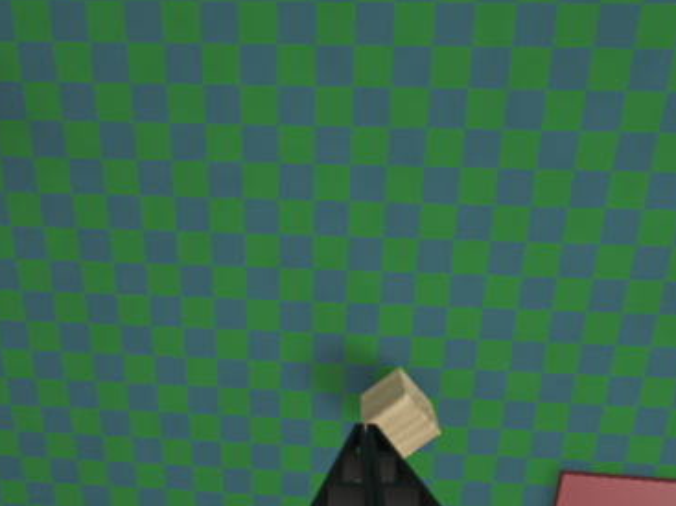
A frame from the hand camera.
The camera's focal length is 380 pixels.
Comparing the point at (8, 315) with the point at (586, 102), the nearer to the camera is the point at (586, 102).
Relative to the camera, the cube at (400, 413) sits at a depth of 20.8 cm.
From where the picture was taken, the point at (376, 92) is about 20.3 cm away.
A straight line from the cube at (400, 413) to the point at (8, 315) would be 24.9 cm long.
